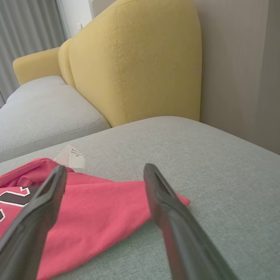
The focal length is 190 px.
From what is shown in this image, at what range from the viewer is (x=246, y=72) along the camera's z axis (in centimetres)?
58.5

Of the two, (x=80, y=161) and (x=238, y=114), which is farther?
(x=238, y=114)

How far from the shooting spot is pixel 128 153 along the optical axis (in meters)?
0.357

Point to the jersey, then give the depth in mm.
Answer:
[94, 214], 206 mm

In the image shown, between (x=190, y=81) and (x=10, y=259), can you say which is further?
(x=190, y=81)

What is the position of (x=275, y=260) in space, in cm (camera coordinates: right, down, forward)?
(12.0, 10.7, 18.0)

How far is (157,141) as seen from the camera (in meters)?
0.393

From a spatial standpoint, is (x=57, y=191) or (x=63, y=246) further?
(x=63, y=246)

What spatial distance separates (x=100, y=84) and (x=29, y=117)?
325 mm

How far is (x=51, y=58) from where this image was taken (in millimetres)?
2530

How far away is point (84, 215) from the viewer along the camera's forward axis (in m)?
0.205

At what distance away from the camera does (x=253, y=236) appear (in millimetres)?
202

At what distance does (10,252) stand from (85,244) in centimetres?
15.0

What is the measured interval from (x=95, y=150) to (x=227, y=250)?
0.274 m

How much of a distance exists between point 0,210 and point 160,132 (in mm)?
332

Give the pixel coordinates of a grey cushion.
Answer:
[40,112]

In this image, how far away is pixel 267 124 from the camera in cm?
62.9

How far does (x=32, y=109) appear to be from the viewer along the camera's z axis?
2.786ft

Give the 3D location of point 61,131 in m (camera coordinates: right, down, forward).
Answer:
(-0.272, -0.032, 0.631)
